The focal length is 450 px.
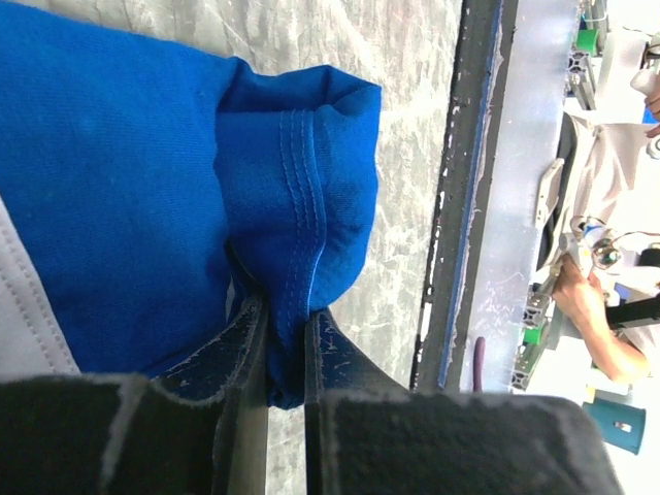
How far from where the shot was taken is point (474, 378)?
0.495 meters

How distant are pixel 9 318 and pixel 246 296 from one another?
61 mm

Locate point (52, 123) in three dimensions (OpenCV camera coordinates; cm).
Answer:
(-4.9, -2.2, 7.5)

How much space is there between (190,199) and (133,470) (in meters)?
0.083

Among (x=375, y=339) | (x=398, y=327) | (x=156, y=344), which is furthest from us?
(x=398, y=327)

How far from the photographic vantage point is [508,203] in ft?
1.653

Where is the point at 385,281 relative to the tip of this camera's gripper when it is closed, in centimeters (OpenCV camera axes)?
(4.5, 0.1, 11.5)

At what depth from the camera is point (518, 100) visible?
1.466 ft

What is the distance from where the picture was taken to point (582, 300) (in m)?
0.960

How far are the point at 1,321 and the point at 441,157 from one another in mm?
279

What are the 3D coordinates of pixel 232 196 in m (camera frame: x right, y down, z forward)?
(-0.026, -0.013, 0.117)

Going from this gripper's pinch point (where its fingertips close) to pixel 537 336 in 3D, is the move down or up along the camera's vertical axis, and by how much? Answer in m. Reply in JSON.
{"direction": "down", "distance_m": 0.153}

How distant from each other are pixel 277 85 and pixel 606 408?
2839 millimetres

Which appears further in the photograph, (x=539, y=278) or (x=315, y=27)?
(x=539, y=278)

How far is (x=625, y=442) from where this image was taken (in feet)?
7.643

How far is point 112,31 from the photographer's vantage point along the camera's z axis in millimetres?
91

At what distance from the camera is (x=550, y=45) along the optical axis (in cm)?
54.8

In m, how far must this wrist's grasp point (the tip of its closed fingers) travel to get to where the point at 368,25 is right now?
0.131

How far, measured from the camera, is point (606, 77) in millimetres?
951

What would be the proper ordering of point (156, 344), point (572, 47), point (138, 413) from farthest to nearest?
point (572, 47) > point (156, 344) > point (138, 413)

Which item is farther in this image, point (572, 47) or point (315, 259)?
point (572, 47)

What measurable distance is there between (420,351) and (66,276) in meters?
0.294

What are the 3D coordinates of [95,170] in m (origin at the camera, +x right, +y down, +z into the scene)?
(-0.045, -0.015, 0.083)

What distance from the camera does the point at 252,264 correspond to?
125 millimetres

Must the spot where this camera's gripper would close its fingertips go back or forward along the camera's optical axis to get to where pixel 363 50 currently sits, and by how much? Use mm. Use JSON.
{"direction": "forward", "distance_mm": 50}

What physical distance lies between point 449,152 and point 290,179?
0.226 meters

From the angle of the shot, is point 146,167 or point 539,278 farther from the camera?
point 539,278
